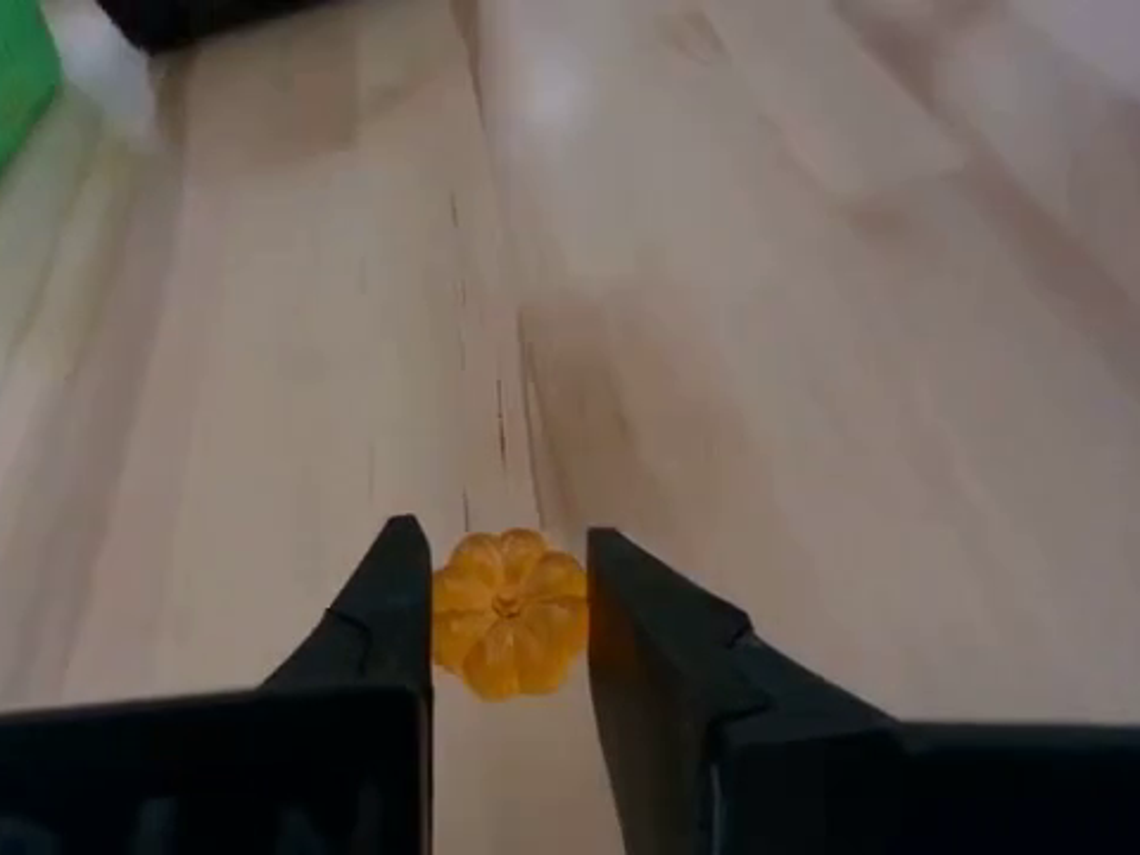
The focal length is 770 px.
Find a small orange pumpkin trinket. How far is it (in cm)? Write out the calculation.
Location: (511, 611)
Edge pixels: (510, 528), (510, 697)
Size in pixels = 697 - 528 = 169 px
True size ≈ 2.2 cm
Distance from the camera = focal length * true size / size in pixels = 770 * 2.2 / 169 = 10.0 cm
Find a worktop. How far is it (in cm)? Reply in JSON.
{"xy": [794, 309], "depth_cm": 19.2}
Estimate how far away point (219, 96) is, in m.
0.329
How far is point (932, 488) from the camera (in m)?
0.156
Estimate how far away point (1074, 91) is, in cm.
22.3
